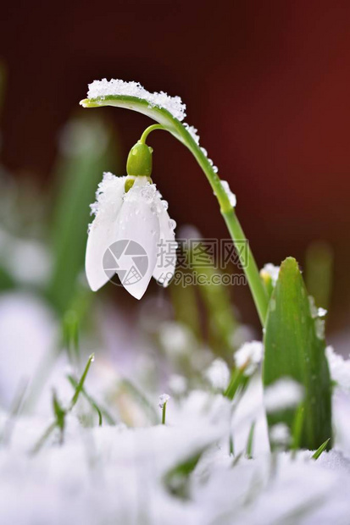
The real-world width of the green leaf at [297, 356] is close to 10 mm.
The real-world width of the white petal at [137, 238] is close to 7 mm.
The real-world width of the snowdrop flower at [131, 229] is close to 14 mm.
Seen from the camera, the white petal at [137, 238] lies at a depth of 150 mm.
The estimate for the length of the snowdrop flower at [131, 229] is 24 mm.
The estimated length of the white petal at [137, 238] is 19 mm.
